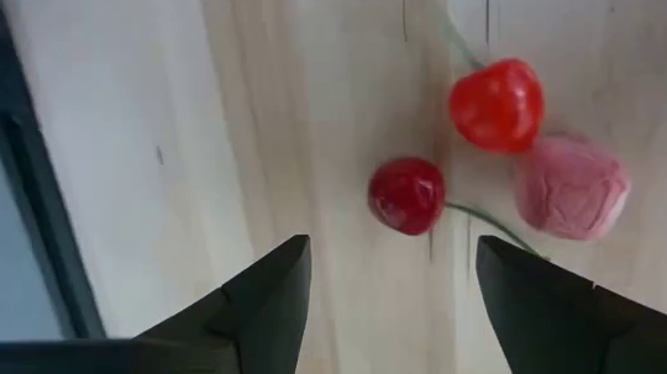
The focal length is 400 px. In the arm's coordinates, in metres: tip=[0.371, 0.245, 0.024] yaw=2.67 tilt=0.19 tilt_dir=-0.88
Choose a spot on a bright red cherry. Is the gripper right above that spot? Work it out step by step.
Bright red cherry: pixel (498, 105)
Spot straight below the gripper: (410, 231)
Offset right in the image ≈ 0.022 m
Offset up in the image ≈ 0.039 m
Image right, in the arm's axes = (cos(yaw), sin(yaw)) = (cos(2.67), sin(2.67)) = (-0.891, 0.454)
Image up, in the arm's axes = (-sin(yaw), cos(yaw)) = (-0.454, -0.891)
Move = offset right × image right + offset up × image up = 0.022 × (-0.891, 0.454) + 0.039 × (-0.454, -0.891) = (-0.037, -0.025) m
New position = tip + move = (0.371, 0.245) + (-0.037, -0.025) = (0.334, 0.220) m
Distance to move = √((-0.037)² + (-0.025)²) = 0.045 m
Lined up (within 0.02 m)? 0.045 ≥ 0.02, so no
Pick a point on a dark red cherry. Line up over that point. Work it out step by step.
Dark red cherry: pixel (405, 194)
Spot straight below the gripper: (410, 231)
Offset right in the image ≈ -0.002 m
Offset up in the image ≈ 0.013 m
Image right, in the arm's axes = (cos(yaw), sin(yaw)) = (cos(2.67), sin(2.67)) = (-0.891, 0.454)
Image up, in the arm's axes = (-sin(yaw), cos(yaw)) = (-0.454, -0.891)
Move = offset right × image right + offset up × image up = -0.002 × (-0.891, 0.454) + 0.013 × (-0.454, -0.891) = (-0.004, -0.012) m
New position = tip + move = (0.371, 0.245) + (-0.004, -0.012) = (0.367, 0.233) m
Distance to move = √((-0.004)² + (-0.012)²) = 0.013 m
Lined up before the move (within 0.02 m)? 0.013 < 0.02, so yes
